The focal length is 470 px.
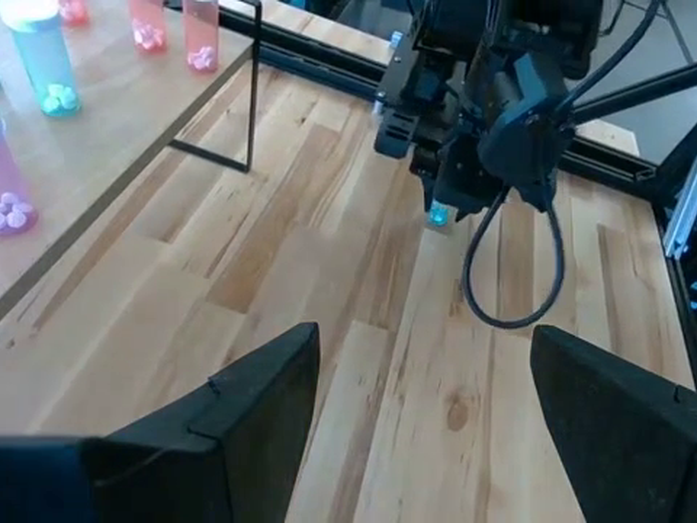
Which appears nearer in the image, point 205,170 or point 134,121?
point 134,121

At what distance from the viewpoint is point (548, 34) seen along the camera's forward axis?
354 millimetres

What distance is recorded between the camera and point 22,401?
1.121ft

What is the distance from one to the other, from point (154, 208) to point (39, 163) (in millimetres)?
186

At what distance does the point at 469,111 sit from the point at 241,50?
0.656ft

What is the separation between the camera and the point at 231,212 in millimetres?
482

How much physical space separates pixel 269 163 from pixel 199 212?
105 millimetres

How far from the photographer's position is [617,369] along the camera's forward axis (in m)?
0.08

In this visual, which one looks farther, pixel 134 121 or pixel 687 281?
pixel 687 281

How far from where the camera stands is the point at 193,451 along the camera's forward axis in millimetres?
55

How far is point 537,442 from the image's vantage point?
15.17 inches

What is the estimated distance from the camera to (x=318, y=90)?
2.112 ft

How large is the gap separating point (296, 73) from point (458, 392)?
481mm

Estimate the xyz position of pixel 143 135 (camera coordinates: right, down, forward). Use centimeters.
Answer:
(-13.0, -8.0, 31.2)

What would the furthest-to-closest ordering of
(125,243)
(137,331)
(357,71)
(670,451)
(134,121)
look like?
1. (357,71)
2. (125,243)
3. (137,331)
4. (134,121)
5. (670,451)

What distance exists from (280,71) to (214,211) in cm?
27.6

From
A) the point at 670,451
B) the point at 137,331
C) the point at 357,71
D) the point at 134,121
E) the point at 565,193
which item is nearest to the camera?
the point at 670,451

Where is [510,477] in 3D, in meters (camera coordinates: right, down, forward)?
(0.130, 0.173, 0.363)

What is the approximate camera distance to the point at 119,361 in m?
0.37

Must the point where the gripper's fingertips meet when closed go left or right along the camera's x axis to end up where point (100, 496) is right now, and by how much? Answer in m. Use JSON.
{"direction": "left", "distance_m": 0.039}

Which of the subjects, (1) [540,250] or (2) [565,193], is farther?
(2) [565,193]

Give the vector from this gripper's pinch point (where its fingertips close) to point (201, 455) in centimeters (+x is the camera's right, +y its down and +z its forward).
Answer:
(-3.7, 0.2, -5.4)

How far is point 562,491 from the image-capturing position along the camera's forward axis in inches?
14.30

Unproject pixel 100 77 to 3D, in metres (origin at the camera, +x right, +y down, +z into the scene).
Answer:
(-0.168, -0.126, 0.338)

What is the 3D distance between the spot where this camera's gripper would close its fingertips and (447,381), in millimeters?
319

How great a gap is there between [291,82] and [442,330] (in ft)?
1.33

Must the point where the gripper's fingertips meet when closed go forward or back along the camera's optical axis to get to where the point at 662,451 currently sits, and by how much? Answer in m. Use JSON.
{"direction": "back", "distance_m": 0.047}
